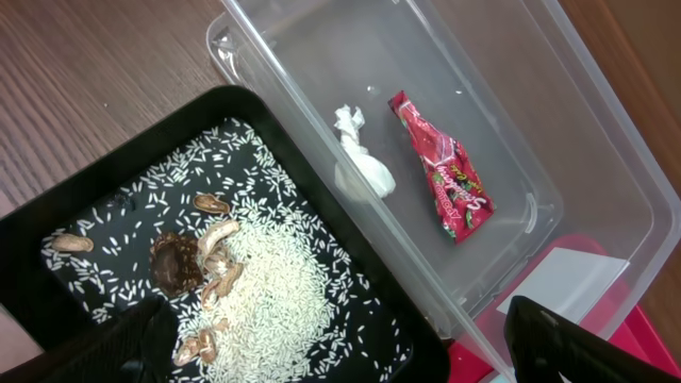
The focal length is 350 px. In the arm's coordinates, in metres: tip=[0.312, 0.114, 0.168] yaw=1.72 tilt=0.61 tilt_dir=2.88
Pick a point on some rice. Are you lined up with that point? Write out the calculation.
Rice: pixel (266, 287)
Going straight down, the gripper lands at: (277, 258)
Offset right in the picture ≈ -0.007 m
Offset up in the picture ≈ -0.021 m
Picture right, in the arm's axes = (cos(yaw), sin(yaw)) = (cos(1.72), sin(1.72)) = (-0.149, 0.989)
Picture up, in the arm's axes = (-sin(yaw), cos(yaw)) = (-0.989, -0.149)
Move = offset right · picture right + offset up · picture up = -0.007 · (-0.149, 0.989) + (-0.021) · (-0.989, -0.149) = (0.022, -0.004) m
Goal = tip + move = (0.312, 0.114) + (0.022, -0.004) = (0.334, 0.110) m
Distance to move = √(0.022² + (-0.004)²) = 0.022 m
Lined up (within 0.02 m)? 0.022 ≥ 0.02, so no
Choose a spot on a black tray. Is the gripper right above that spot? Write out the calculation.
Black tray: pixel (128, 160)
Going straight down, the gripper lands at: (277, 258)
Offset right in the picture ≈ -0.099 m
Offset up in the picture ≈ 0.065 m
Picture right, in the arm's axes = (cos(yaw), sin(yaw)) = (cos(1.72), sin(1.72)) = (-0.149, 0.989)
Picture up, in the arm's axes = (-sin(yaw), cos(yaw)) = (-0.989, -0.149)
Move = offset right · picture right + offset up · picture up = -0.099 · (-0.149, 0.989) + 0.065 · (-0.989, -0.149) = (-0.050, -0.108) m
Goal = tip + move = (0.312, 0.114) + (-0.050, -0.108) = (0.262, 0.006) m
Distance to move = √((-0.050)² + (-0.108)²) = 0.119 m
Lined up (within 0.02 m)? 0.119 ≥ 0.02, so no
